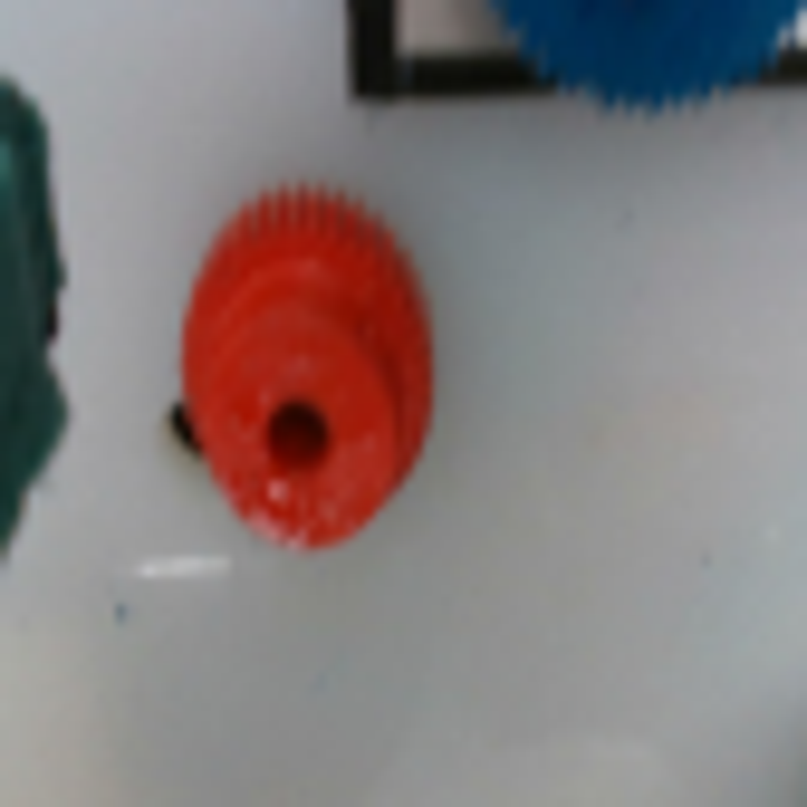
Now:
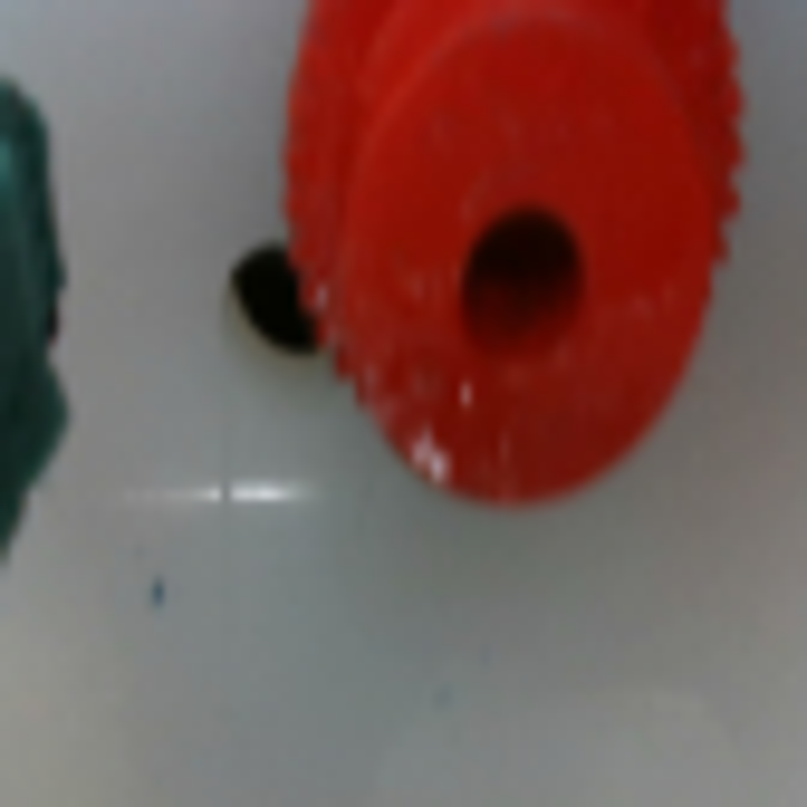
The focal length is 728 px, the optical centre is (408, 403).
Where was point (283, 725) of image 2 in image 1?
[362, 739]
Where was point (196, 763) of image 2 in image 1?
[270, 782]
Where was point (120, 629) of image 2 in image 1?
[192, 648]
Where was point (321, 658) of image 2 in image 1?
[405, 670]
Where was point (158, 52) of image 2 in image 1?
[252, 47]
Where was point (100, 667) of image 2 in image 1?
[170, 688]
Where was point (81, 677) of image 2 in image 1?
[150, 699]
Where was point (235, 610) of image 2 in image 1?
[317, 624]
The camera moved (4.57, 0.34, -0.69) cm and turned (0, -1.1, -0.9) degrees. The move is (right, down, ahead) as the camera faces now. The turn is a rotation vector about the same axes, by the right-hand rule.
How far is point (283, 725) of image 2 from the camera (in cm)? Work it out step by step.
Same point in image 1: (362, 739)
Lens distortion: too large to triangulate
Depth by eye ≈ 35.7 cm
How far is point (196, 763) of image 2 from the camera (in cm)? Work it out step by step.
Same point in image 1: (270, 782)
Lens distortion: too large to triangulate
Depth by eye ≈ 36.0 cm
